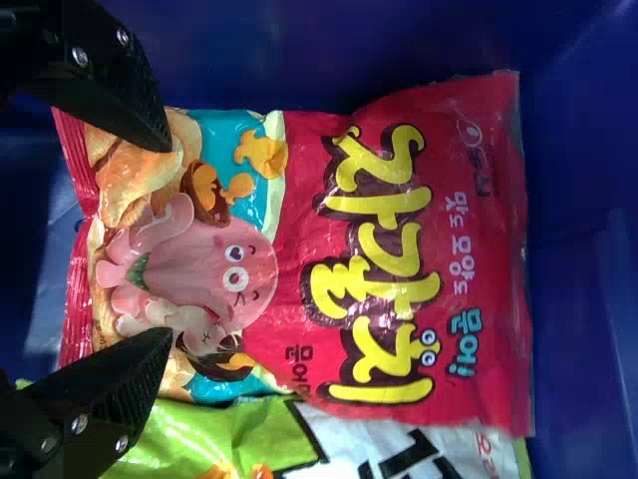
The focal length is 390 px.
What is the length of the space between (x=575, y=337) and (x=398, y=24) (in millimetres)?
161

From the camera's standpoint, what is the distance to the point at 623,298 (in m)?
0.15

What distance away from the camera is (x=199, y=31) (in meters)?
0.17

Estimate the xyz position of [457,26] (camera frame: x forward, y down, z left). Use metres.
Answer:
(0.171, -0.093, -0.059)

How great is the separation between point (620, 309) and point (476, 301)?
0.180ft

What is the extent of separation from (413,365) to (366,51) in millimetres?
145

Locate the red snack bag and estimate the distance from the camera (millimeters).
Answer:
[299, 249], 171 millimeters

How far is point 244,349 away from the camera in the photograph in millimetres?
170

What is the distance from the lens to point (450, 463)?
17.7 cm

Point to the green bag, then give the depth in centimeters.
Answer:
(189, 438), 16.8 centimeters

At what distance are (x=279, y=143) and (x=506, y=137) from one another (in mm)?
110

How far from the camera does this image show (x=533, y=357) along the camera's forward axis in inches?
7.94

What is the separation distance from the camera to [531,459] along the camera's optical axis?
0.20 metres

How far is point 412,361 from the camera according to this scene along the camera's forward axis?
170mm

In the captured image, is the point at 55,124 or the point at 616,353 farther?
the point at 55,124

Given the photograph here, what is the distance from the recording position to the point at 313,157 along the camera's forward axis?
0.578 feet

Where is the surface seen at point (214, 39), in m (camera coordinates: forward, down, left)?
(0.175, -0.089, 0.049)
